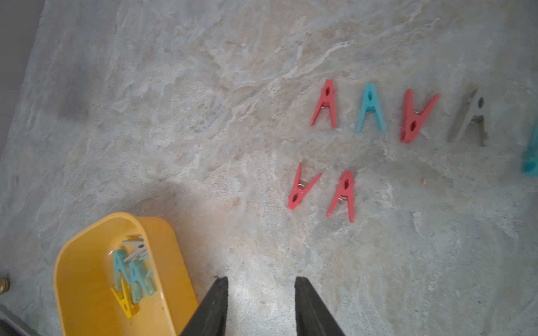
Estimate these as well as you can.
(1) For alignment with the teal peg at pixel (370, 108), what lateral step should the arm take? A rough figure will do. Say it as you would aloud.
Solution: Right one hundred twenty-six millimetres
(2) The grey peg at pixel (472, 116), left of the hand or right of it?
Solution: Right
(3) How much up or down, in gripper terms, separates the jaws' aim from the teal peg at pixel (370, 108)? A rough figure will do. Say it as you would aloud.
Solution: Up fifty-seven millimetres
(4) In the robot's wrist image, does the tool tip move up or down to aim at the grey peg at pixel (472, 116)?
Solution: Up
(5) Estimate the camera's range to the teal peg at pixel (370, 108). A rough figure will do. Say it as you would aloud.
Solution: Two hundred twenty-one millimetres
